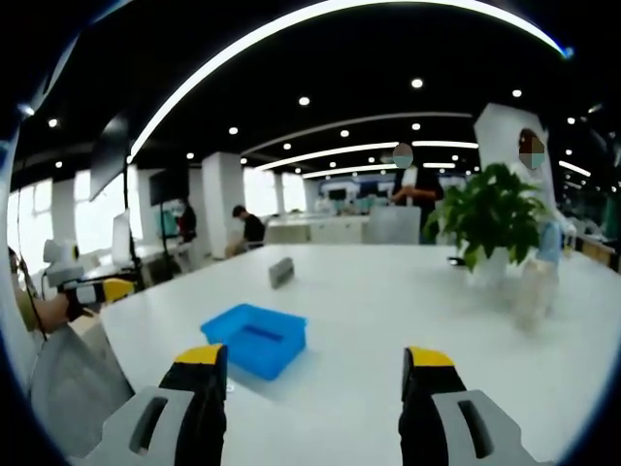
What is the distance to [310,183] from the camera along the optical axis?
18.289 ft

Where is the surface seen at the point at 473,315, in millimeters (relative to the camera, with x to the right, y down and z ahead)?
(351, 145, 332)

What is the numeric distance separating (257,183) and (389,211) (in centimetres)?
443.0

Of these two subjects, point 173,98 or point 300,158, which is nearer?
point 173,98

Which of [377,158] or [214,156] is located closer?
[214,156]

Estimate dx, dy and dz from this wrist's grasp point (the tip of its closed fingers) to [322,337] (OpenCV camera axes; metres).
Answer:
(0.013, 0.106, 0.239)

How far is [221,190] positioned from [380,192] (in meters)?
3.65

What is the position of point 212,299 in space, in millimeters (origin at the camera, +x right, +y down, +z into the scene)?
(-308, 155, 564)

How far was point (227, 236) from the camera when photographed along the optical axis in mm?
3943

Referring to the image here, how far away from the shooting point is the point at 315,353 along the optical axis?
31.9 centimetres

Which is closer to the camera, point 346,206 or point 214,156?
point 214,156

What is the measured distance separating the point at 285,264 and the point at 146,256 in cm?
184.9

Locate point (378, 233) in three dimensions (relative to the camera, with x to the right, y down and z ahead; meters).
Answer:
(0.530, -0.124, 1.611)

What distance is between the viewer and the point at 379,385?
0.23m

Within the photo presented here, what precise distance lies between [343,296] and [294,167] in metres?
5.37

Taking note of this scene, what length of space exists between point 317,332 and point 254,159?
544.0cm

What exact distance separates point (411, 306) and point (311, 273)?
1.303 feet

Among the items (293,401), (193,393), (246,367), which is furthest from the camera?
(246,367)

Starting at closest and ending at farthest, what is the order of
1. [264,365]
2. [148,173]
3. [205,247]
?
[264,365], [148,173], [205,247]

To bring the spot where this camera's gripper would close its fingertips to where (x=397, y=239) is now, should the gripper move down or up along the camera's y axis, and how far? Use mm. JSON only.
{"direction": "up", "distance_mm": 135}

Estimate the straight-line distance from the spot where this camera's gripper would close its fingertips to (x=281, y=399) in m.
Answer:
0.18

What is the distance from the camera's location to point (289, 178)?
5.38 meters

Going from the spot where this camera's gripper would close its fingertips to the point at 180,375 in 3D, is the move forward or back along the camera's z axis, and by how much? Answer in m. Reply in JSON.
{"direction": "back", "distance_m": 0.037}

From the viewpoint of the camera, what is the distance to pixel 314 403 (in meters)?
0.21

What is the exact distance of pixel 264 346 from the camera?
34.0cm

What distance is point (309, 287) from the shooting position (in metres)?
0.61

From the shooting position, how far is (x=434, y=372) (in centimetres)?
9.3
